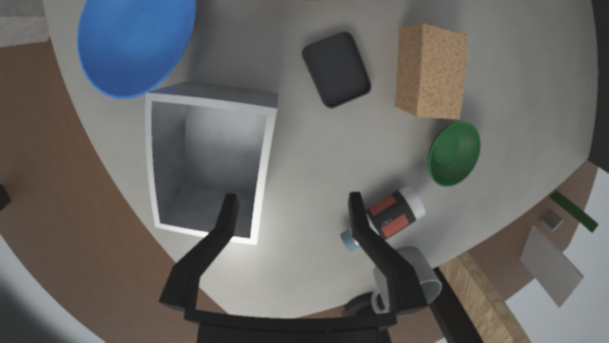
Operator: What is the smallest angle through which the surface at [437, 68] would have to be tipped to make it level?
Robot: 0 deg
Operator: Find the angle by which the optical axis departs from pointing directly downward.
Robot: 27 deg
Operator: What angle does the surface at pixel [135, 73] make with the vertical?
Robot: 52 deg
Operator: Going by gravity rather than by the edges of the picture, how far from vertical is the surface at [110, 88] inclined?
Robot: 32 deg
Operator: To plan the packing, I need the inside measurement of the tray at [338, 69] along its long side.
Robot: 7 cm
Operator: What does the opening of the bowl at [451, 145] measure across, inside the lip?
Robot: 9 cm
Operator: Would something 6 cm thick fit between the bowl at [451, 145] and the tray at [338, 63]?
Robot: yes
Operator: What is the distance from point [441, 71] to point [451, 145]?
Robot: 13 cm
